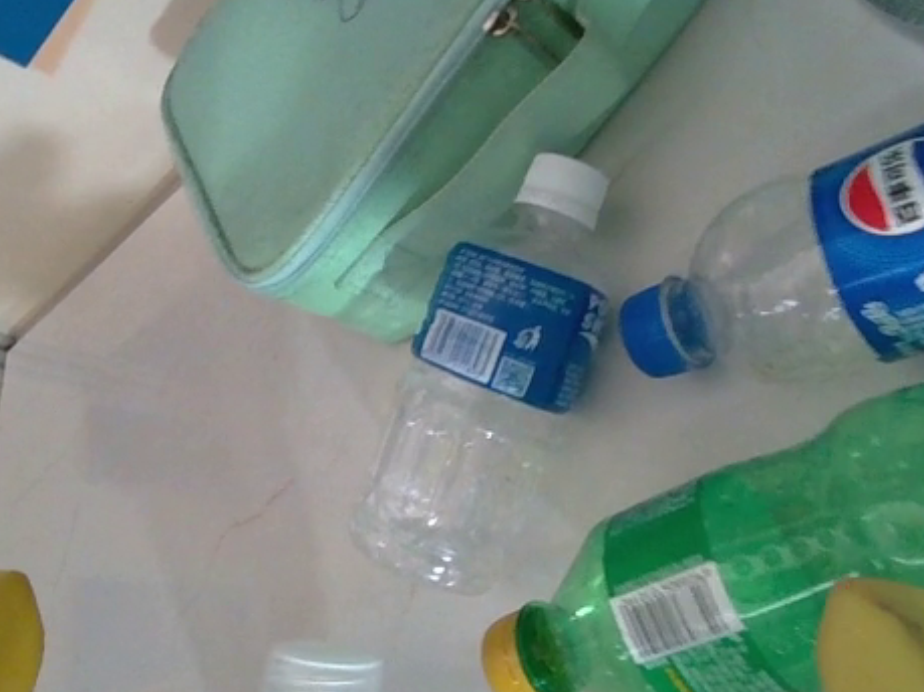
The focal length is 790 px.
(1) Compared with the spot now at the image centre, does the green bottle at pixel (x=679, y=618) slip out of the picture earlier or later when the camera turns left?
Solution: Earlier.
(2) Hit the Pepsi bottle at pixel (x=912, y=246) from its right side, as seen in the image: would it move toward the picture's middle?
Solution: Yes.
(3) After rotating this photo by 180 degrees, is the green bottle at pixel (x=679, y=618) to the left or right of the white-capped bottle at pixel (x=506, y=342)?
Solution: Left.
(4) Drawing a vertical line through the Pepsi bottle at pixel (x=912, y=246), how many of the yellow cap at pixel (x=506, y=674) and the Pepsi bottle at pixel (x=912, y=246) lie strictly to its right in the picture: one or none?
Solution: None.
